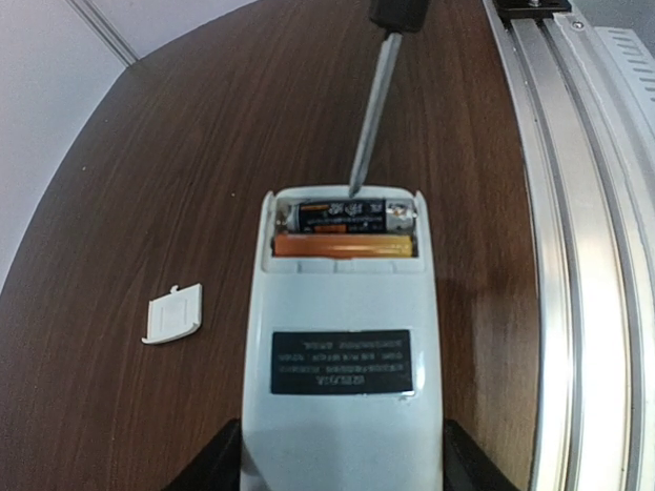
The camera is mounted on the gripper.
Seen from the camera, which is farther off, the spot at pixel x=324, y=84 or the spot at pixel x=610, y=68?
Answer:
spot at pixel x=324, y=84
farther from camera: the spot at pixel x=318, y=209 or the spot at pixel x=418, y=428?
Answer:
spot at pixel x=318, y=209
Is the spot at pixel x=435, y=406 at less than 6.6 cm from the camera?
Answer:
no
